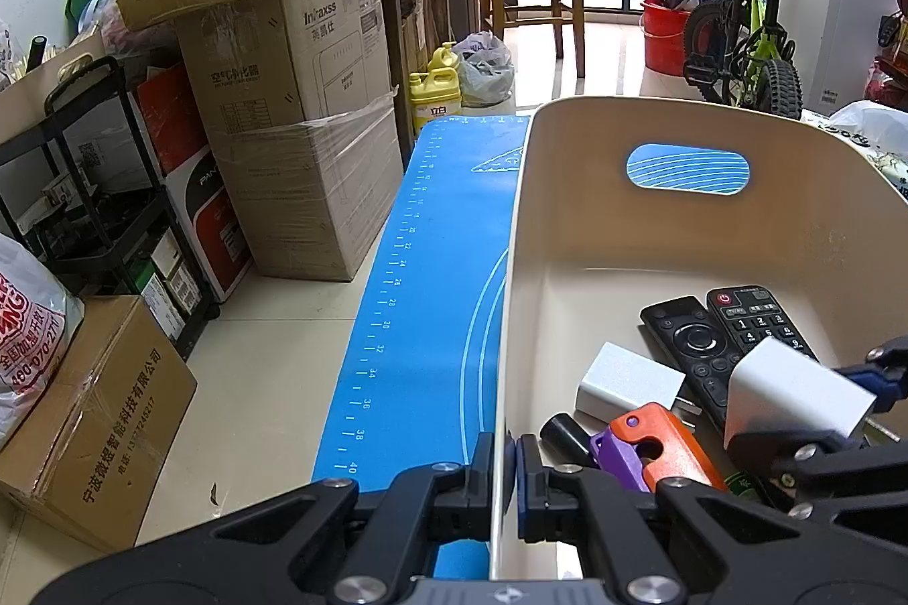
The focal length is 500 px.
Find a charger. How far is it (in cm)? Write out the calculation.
Location: (622, 380)
Edges: (586, 373), (669, 409)
Size in the image = sqrt((669 - 586)^2 + (409 - 373)^2) = 90 px
Real size ≈ 4.4 cm
Distance = focal length * real size / size in the image = 500 * 4.4 / 90 = 24.4 cm
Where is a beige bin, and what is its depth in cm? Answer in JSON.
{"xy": [815, 229], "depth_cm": 27.7}
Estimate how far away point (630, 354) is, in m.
0.252
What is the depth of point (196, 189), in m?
0.834
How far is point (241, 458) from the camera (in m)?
0.743
